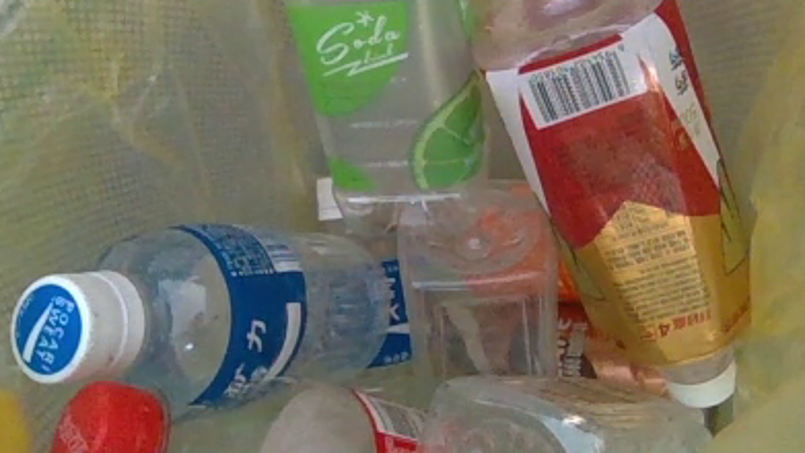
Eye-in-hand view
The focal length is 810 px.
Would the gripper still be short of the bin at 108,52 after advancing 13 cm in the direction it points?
Yes.
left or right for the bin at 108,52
Left, judging by the image.
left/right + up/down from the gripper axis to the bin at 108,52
Go 10.6 cm left and 2.3 cm down.
